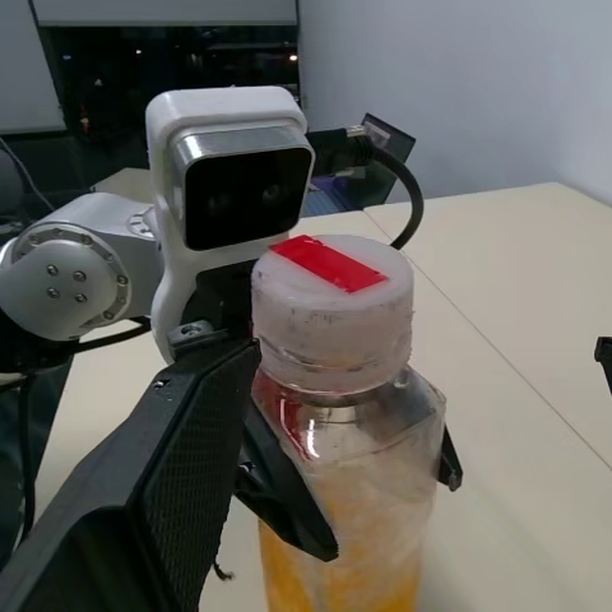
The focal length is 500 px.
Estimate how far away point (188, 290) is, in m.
0.16
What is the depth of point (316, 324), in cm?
11.6
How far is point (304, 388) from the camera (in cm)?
12.4
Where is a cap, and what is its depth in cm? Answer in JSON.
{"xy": [332, 332], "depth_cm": 11.5}
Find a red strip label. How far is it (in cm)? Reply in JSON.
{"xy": [349, 274], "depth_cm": 12.7}
